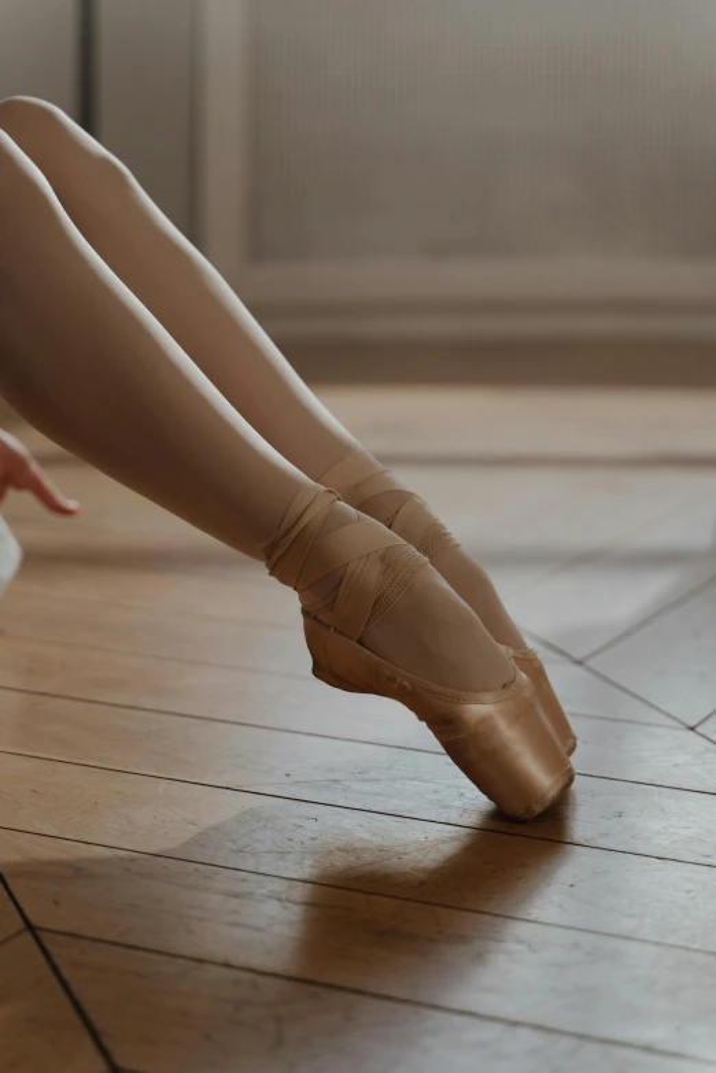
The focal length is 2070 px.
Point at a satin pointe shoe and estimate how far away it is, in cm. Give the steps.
Position in the image: (349, 666)
Opposite edges: (283, 521), (549, 803)
Apparent size = √((549 - 283)² + (803 - 521)²) = 388 px
True size ≈ 27.0 cm
Distance from the camera = focal length · true size / apparent size = 2070 · 27.0 / 388 = 144.0 cm
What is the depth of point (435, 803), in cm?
148.7
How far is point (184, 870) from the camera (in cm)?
139.2
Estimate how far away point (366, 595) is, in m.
1.42
